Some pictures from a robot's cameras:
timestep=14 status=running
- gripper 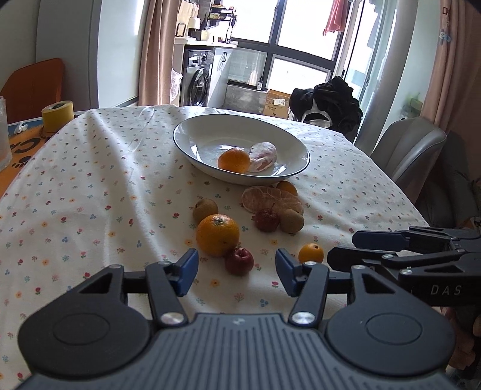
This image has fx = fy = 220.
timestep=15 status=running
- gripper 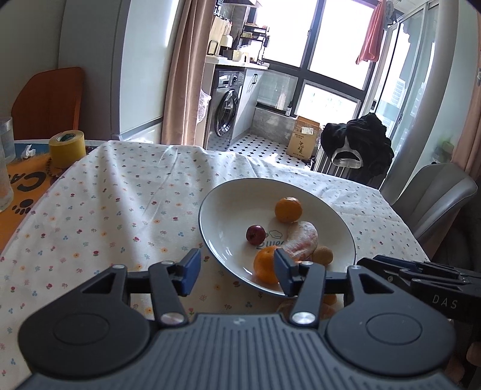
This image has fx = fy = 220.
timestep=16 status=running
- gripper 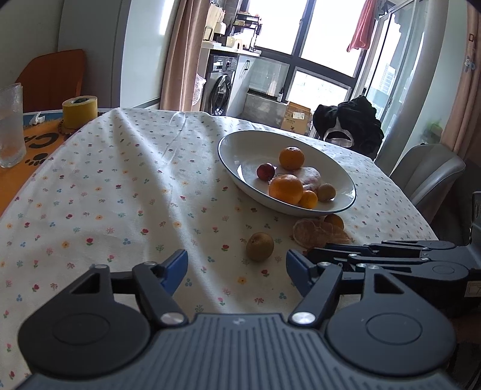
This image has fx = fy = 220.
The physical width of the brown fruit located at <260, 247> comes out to 26 mm.
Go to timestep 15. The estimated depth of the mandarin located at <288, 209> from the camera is 313 mm.
